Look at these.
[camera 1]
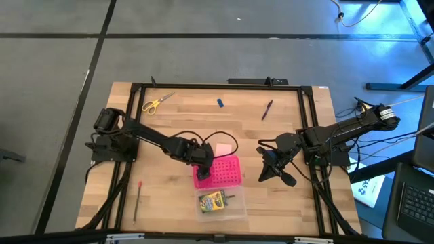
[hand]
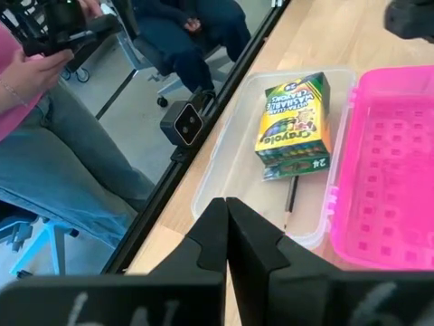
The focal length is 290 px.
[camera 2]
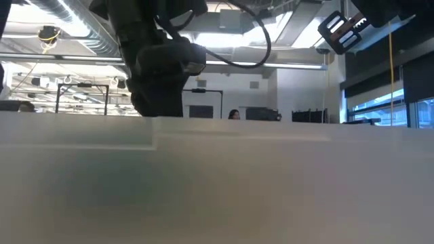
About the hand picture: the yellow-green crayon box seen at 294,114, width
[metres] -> 0.070
